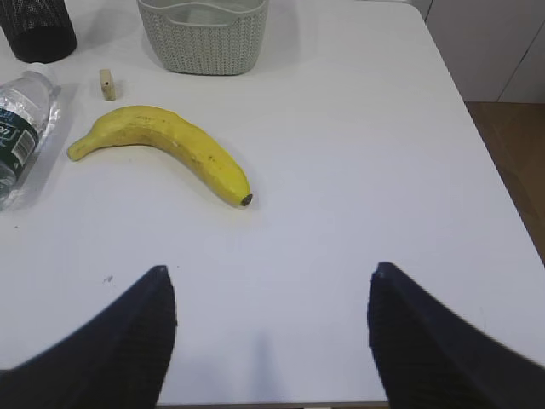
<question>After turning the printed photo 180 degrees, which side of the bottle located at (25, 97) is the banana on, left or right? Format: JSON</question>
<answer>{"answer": "left"}</answer>
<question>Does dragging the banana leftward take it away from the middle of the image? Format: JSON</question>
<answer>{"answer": "yes"}</answer>
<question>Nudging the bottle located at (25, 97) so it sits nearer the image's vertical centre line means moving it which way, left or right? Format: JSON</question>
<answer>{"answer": "right"}</answer>
